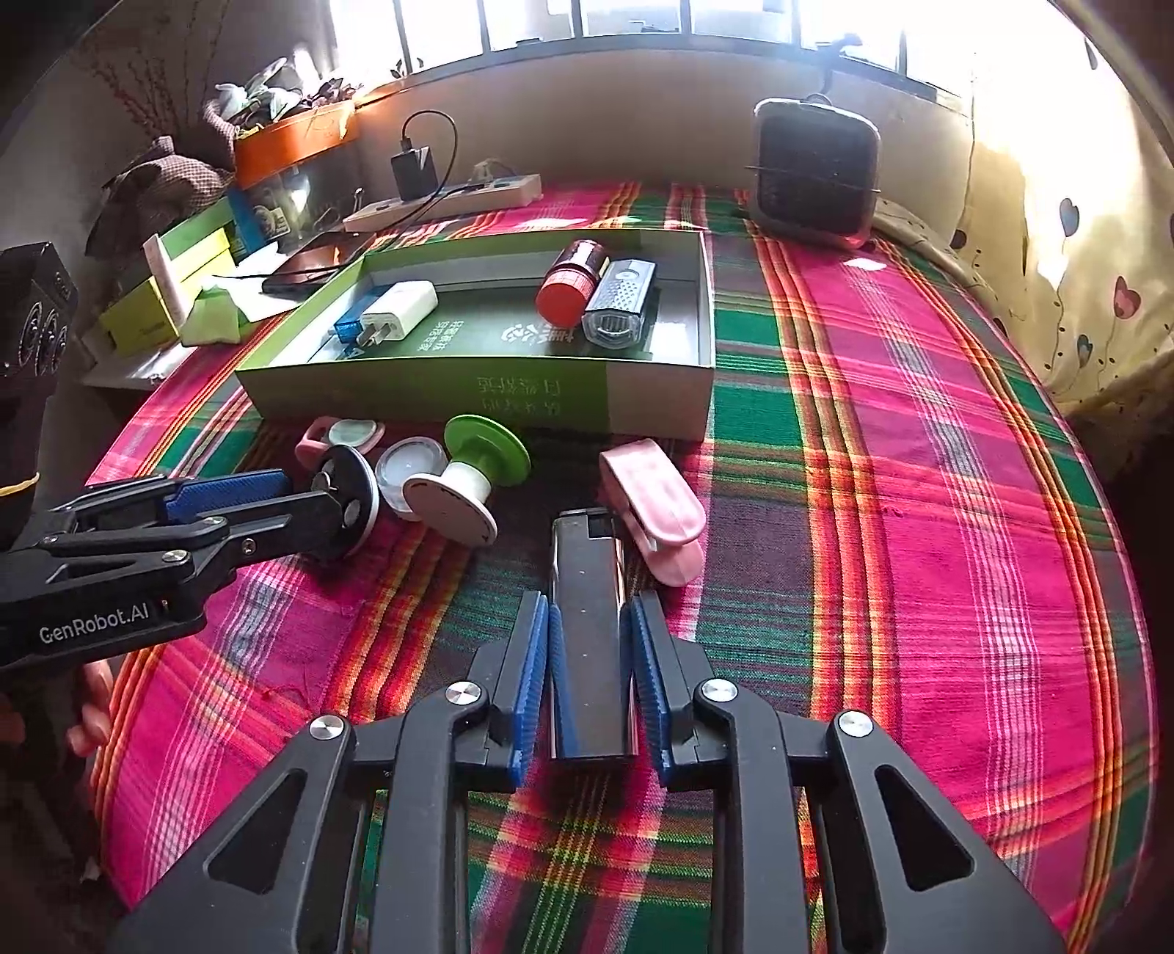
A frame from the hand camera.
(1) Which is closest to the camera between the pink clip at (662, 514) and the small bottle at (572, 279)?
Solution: The pink clip is closer.
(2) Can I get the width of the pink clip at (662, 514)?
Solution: I'd say 2.1 centimeters.
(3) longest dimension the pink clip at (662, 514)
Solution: Roughly 4.6 centimeters at its longest.
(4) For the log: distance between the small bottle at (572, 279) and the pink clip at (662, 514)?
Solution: Approximately 14.2 centimeters.
